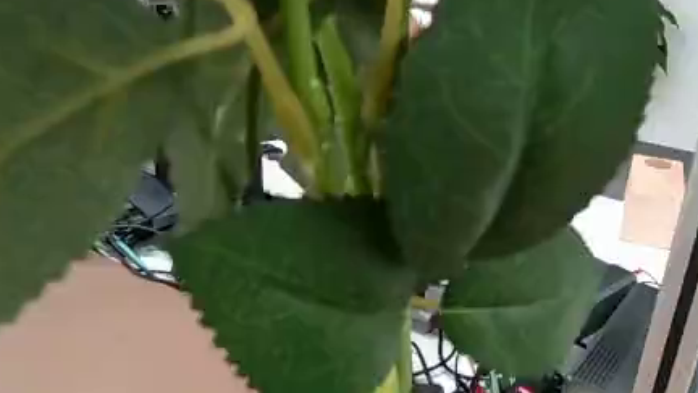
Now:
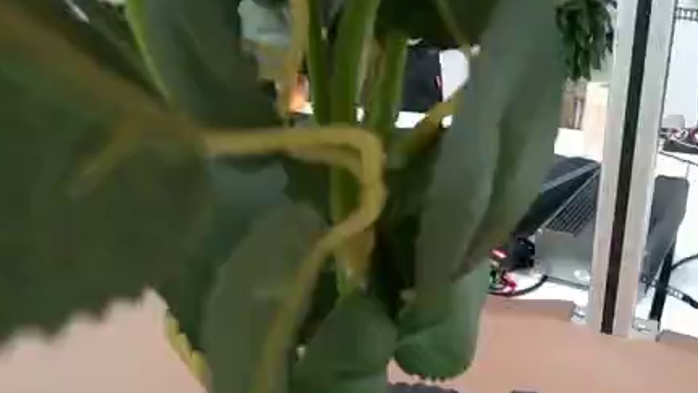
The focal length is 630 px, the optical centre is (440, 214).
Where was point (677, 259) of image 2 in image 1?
out of view
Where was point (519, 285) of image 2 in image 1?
out of view
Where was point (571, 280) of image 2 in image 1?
out of view
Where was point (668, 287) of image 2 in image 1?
out of view
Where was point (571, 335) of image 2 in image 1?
out of view
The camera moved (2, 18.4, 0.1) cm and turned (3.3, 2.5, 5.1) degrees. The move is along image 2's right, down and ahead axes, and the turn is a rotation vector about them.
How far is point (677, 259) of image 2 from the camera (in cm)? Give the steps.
Same point in image 1: out of view, so can't triangulate
Estimated depth ≈ 71.3 cm
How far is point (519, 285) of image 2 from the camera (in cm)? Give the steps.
Same point in image 1: out of view, so can't triangulate
Estimated depth ≈ 66.9 cm
